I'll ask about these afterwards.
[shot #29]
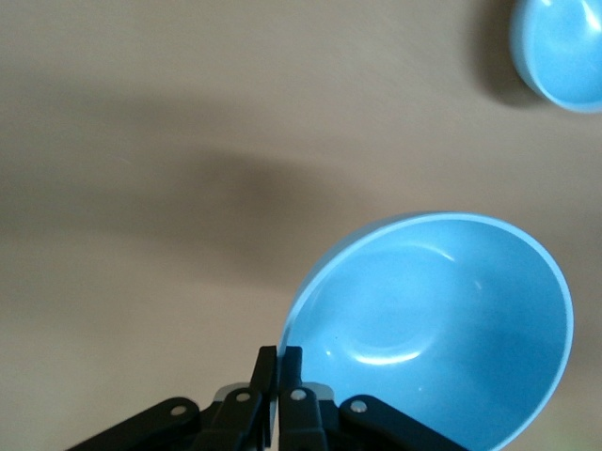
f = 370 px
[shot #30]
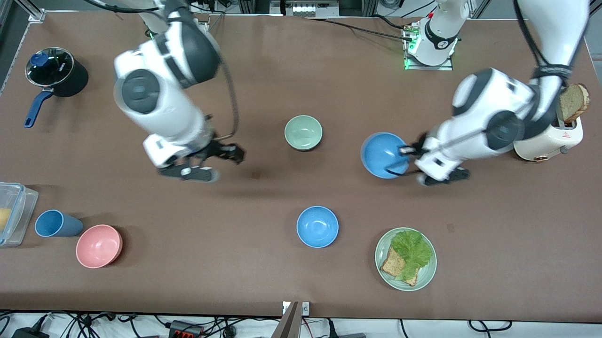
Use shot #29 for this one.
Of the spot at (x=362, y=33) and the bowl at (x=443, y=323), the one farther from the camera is the spot at (x=362, y=33).
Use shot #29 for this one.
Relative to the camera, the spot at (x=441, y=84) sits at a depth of 0.337 m.
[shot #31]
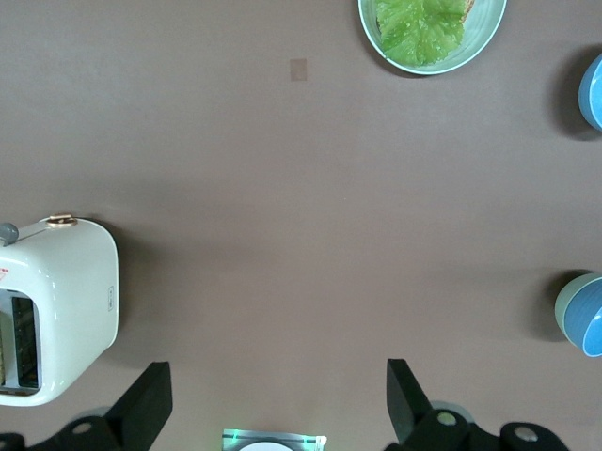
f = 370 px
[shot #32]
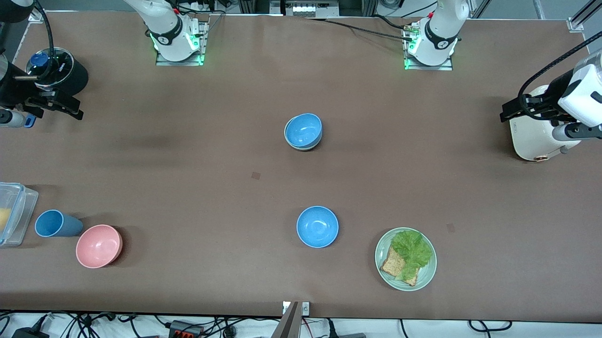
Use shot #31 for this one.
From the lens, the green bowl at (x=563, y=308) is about 0.575 m away.
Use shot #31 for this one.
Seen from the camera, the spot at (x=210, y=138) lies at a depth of 0.547 m.
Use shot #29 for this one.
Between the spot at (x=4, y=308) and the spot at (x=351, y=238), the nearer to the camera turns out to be the spot at (x=351, y=238).
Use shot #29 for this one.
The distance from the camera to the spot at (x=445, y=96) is 0.342 m.
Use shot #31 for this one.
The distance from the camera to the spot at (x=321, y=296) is 0.613 m.
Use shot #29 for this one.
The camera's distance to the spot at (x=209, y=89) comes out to 0.320 m.
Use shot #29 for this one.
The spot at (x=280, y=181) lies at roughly 0.359 m from the camera.
